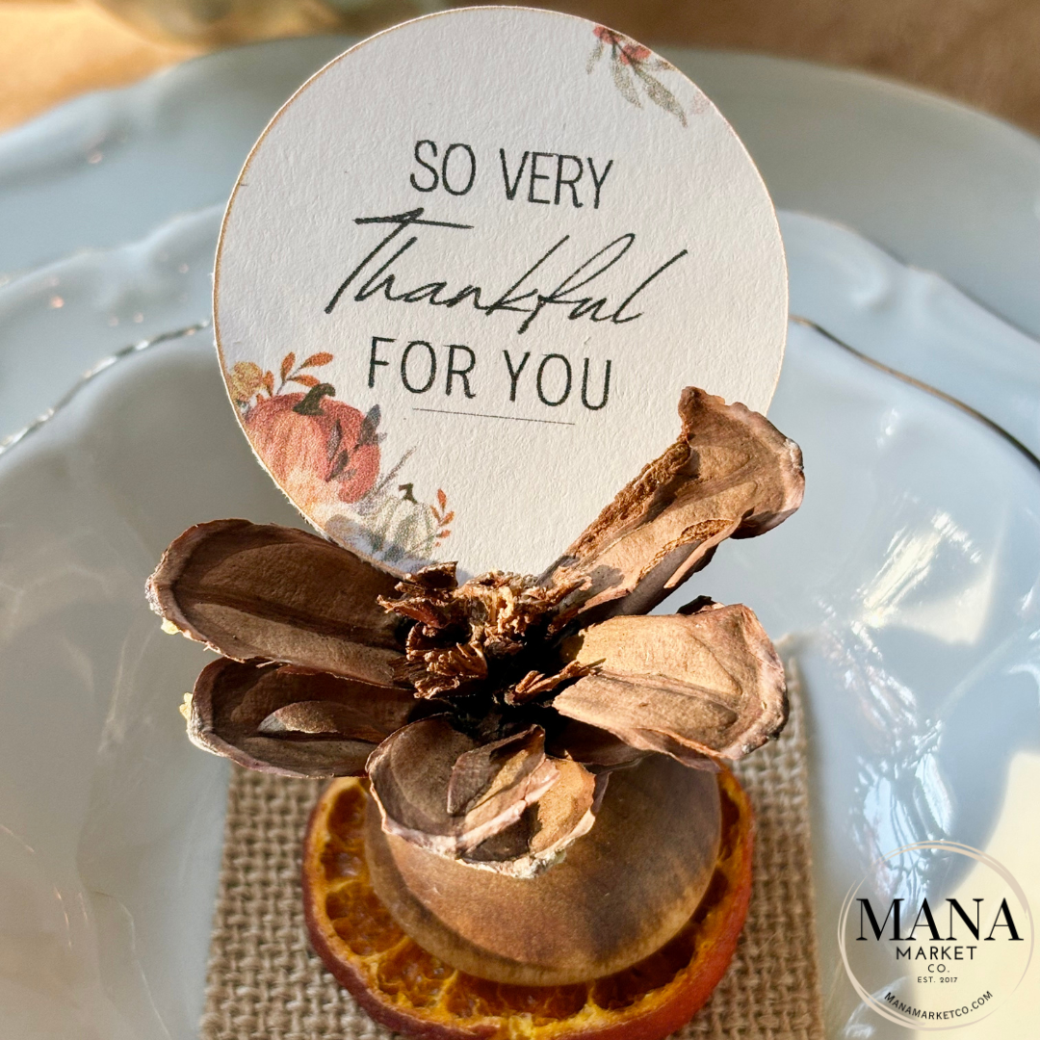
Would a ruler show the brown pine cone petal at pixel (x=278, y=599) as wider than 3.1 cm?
no
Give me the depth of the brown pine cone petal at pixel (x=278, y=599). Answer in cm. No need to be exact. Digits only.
16
